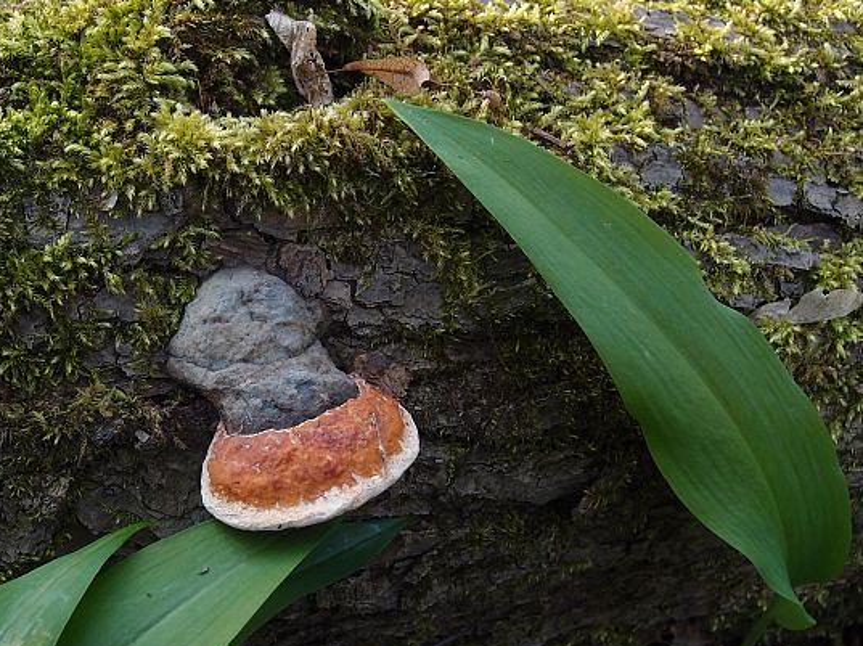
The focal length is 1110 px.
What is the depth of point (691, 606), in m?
0.485
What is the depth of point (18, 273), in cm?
36.1
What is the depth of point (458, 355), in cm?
39.4
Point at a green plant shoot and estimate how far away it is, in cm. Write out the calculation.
Position in the image: (669, 357)
Opposite edges: (399, 102), (838, 574)
Span in pixels = sqrt((838 - 399)**2 + (574 - 102)**2) = 645 px
Physical span ~ 20.2 cm
Depth = focal length * physical span / span in pixels = 1110 * 20.2 / 645 = 34.8 cm
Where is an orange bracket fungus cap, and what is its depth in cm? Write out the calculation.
Position in the image: (282, 410)
Opposite edges: (204, 285), (349, 510)
Span in pixels = sqrt((349 - 204)**2 + (510 - 285)**2) = 268 px
Physical span ~ 8.5 cm
Depth = focal length * physical span / span in pixels = 1110 * 8.5 / 268 = 35.2 cm
